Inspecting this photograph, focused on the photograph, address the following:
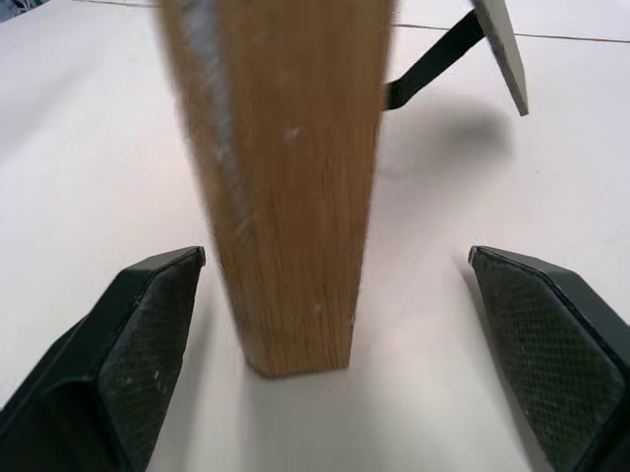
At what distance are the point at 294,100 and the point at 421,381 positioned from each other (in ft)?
0.231

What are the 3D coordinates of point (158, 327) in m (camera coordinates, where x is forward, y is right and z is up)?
(0.072, -0.028, -0.017)

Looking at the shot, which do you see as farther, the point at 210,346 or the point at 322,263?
the point at 210,346

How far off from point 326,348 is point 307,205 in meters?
0.037

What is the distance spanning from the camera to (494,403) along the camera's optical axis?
8.5cm

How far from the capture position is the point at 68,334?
61 millimetres

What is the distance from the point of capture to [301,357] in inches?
3.33

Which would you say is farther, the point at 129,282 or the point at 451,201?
the point at 451,201

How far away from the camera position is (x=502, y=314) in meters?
0.082

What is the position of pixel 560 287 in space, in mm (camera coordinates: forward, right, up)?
(68, 45, -9)

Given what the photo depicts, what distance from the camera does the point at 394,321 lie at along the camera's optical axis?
10.1 centimetres

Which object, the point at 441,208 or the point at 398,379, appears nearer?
the point at 398,379

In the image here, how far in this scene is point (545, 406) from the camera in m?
0.069

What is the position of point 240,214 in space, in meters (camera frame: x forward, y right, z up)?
(0.061, -0.011, 0.003)

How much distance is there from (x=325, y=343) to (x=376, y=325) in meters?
0.024

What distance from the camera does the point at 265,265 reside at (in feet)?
0.220

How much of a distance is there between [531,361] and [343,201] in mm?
48

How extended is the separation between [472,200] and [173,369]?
0.336 feet

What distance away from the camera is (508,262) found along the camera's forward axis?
0.271ft

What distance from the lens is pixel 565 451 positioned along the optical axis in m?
0.065
